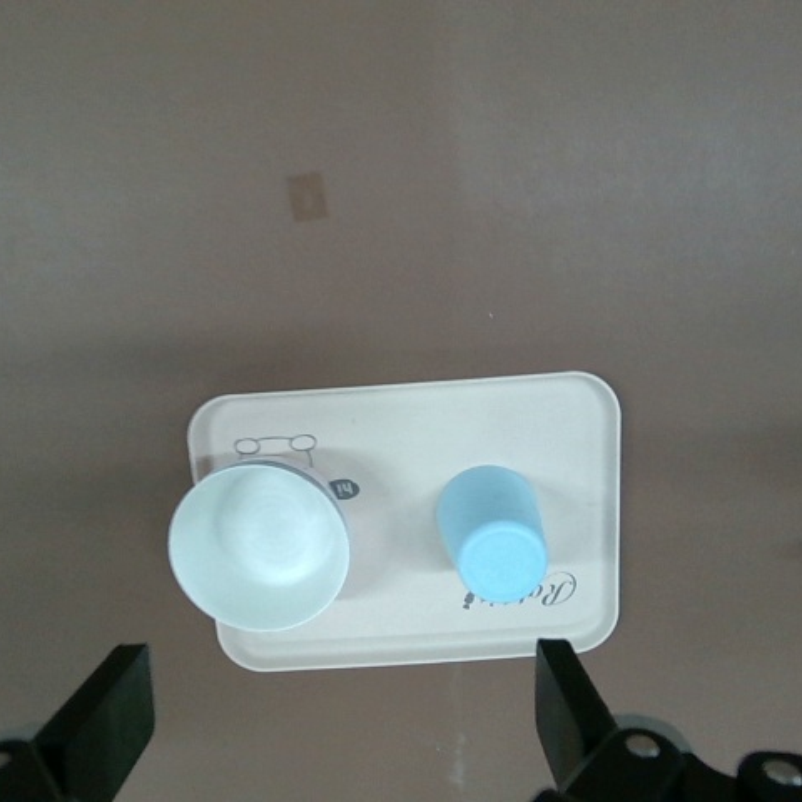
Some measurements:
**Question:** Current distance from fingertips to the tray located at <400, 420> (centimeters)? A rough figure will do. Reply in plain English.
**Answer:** Distance from the fingertips to the tray located at <400, 420>: 31 centimetres.

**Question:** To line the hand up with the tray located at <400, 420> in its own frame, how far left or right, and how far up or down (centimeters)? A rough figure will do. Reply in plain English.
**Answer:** Aligning the claw with the tray located at <400, 420> in the tool frame takes 2 centimetres to the right and 3 centimetres up.

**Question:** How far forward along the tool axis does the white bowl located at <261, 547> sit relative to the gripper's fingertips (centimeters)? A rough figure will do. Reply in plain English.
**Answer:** Along where the gripper points, the separation between its tips and the white bowl located at <261, 547> is 30 centimetres.

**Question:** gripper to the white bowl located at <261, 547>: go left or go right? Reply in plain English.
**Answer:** Compared with the jaws, the white bowl located at <261, 547> is off to the left.

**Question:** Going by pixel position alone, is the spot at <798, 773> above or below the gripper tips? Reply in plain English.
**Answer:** The spot at <798, 773> appears below the gripper tips in the photo.

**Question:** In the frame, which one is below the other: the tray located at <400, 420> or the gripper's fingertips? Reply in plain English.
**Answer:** In the frame, the gripper's fingertips are below the tray located at <400, 420>.

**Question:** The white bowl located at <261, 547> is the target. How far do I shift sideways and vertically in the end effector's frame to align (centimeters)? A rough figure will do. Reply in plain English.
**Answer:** The in-plane displacement from the gripper axis to the white bowl located at <261, 547> amounts to 8 centimetres to the left and 7 centimetres down.

